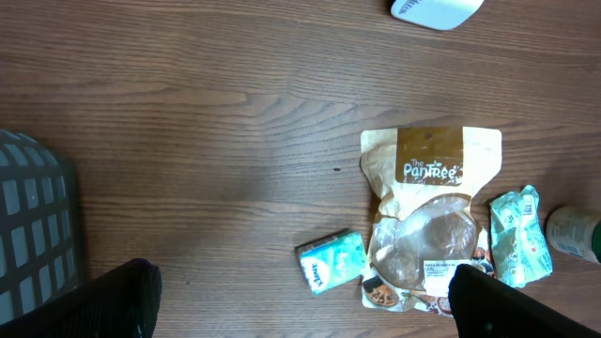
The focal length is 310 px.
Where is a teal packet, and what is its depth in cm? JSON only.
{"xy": [332, 258], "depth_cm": 34.7}
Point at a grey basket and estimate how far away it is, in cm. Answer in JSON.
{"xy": [42, 272], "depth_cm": 23.3}
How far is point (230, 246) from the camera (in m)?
0.355
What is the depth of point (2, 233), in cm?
19.4
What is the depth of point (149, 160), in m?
0.334
